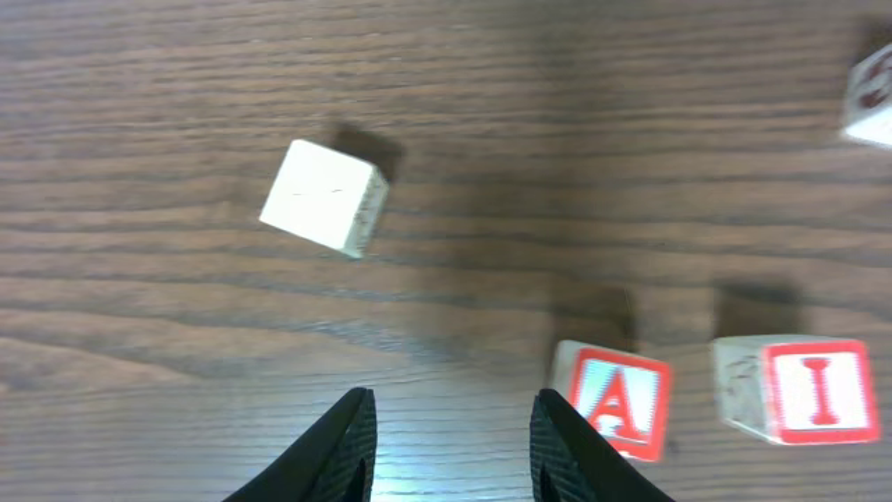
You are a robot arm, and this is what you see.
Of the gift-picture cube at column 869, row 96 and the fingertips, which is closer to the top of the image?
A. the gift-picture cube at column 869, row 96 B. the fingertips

A.

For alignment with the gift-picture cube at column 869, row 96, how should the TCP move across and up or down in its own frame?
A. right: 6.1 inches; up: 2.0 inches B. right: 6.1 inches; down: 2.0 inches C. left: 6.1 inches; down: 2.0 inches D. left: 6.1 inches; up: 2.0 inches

A.

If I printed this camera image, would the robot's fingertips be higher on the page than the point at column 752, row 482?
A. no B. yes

B.

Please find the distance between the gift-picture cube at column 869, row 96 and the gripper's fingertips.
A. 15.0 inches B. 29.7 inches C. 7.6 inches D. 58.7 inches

C.

